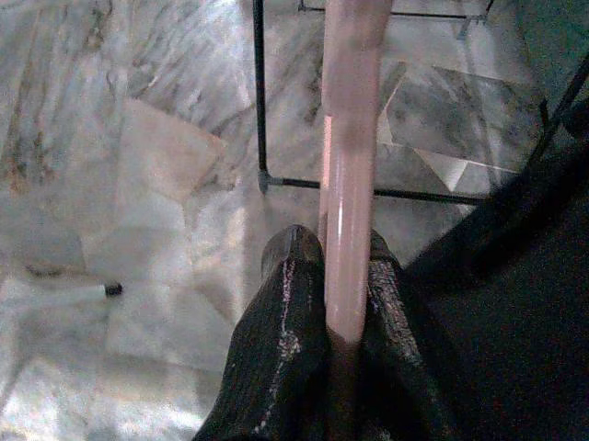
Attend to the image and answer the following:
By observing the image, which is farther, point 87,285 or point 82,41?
point 82,41

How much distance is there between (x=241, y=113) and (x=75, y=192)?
451mm

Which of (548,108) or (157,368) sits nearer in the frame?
(157,368)

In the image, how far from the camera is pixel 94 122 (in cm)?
97.8

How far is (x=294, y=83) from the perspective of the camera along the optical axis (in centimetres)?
102.5

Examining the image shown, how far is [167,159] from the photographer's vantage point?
929 mm

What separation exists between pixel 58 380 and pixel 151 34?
951 mm

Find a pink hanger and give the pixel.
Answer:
[348, 175]

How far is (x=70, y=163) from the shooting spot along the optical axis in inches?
36.52

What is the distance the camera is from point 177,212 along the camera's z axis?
2.852 ft

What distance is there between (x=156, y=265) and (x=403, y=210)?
0.569 meters

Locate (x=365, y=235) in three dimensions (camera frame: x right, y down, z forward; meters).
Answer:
(0.012, 0.003, 0.061)

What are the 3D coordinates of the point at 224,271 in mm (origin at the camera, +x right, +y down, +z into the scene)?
(-153, 119, 811)

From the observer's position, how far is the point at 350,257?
60mm

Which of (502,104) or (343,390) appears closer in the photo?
(343,390)

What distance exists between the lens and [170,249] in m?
0.834

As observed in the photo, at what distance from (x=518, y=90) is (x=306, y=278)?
1.165m

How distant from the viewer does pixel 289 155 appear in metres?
0.927
